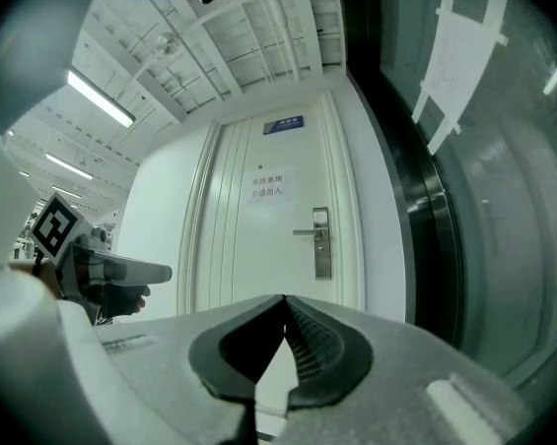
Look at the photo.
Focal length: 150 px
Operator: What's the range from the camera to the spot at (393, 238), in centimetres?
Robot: 53.1 centimetres
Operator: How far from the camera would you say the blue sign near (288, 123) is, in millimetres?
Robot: 926 millimetres
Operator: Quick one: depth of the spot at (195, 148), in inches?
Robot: 46.0 inches
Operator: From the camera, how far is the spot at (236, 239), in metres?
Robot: 0.830 metres
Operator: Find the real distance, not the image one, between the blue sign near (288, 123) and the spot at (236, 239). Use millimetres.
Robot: 857 millimetres
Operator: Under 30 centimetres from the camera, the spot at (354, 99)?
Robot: no
